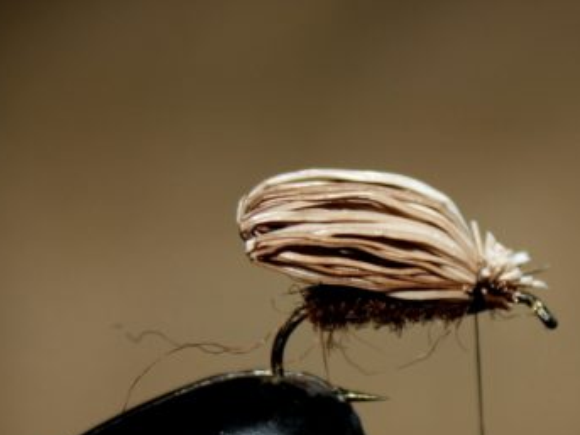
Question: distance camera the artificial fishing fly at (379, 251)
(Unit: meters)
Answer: Roughly 0.033 meters.

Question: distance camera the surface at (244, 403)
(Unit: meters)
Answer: Roughly 0.031 meters.

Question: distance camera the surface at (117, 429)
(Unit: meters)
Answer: Roughly 0.031 meters.

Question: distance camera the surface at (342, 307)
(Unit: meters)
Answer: Roughly 0.034 meters.

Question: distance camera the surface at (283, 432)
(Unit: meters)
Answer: Roughly 0.030 meters.

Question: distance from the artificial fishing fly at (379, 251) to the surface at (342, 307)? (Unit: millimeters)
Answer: 3 millimeters

